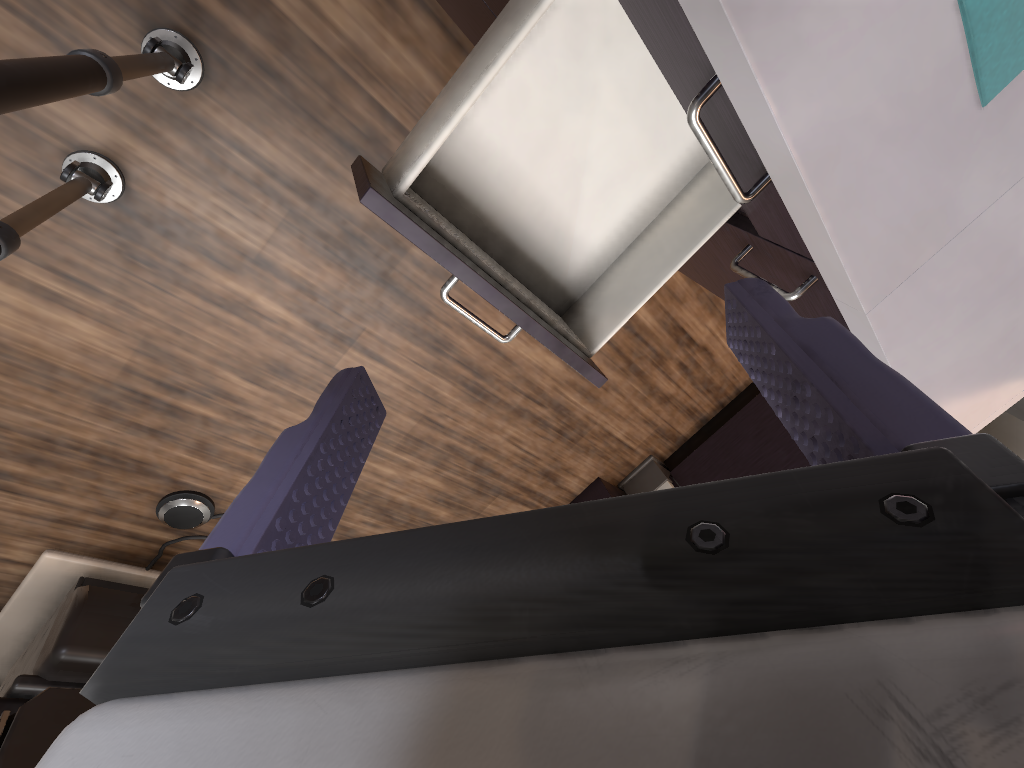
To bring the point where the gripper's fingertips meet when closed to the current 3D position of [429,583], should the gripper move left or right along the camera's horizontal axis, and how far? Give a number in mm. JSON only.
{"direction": "left", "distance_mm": 19}

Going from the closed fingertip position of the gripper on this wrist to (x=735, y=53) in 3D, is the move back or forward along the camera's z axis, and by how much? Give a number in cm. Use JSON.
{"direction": "forward", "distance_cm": 15.2}

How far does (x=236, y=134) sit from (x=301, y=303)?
390mm

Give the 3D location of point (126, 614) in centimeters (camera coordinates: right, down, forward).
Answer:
(-100.7, 60.2, 127.5)

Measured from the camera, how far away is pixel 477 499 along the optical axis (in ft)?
6.101

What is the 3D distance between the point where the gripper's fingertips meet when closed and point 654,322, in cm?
157.4

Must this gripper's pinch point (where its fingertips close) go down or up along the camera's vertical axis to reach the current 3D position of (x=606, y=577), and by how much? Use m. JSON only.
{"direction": "down", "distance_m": 0.031}

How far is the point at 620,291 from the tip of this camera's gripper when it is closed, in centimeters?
56.1

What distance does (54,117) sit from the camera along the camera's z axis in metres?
0.907

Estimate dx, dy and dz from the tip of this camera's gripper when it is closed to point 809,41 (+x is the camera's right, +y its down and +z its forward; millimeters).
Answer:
(178, -206, 154)

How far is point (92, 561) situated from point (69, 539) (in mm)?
94

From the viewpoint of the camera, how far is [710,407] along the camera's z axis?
198.7cm

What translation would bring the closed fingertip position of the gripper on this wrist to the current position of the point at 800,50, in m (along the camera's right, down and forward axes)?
(0.173, -0.201, 0.156)

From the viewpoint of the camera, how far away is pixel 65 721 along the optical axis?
1.031 meters

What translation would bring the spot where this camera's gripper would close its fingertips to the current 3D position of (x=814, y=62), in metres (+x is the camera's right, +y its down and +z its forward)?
(0.187, -0.198, 0.163)

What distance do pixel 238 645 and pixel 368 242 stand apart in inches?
49.24

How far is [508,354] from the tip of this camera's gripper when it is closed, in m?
1.379

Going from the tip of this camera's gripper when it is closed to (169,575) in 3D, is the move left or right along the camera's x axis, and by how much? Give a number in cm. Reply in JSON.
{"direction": "left", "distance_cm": 6.2}

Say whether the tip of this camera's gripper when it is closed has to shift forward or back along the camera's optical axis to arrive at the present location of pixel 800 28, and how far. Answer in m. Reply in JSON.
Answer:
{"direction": "forward", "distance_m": 0.148}

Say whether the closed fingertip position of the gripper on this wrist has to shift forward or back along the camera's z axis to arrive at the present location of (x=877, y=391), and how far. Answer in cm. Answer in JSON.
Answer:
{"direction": "back", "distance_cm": 6.7}
